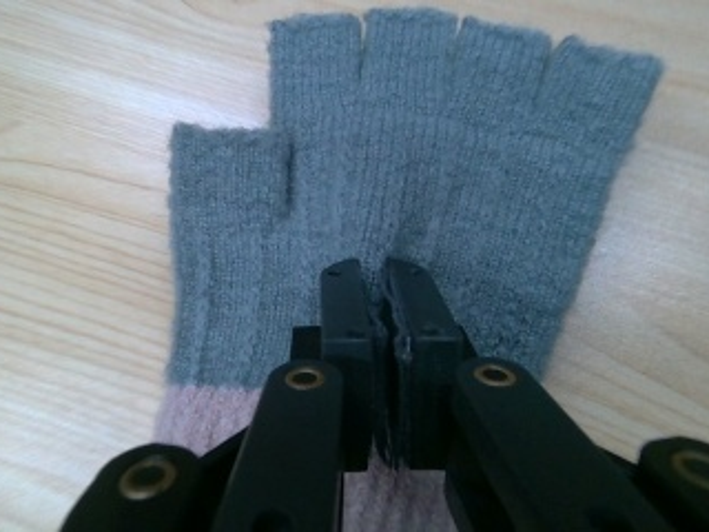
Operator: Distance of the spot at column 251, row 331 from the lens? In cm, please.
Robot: 11.8 cm
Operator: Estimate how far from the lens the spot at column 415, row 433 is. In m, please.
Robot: 0.078 m
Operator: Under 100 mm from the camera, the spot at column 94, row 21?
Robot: nope
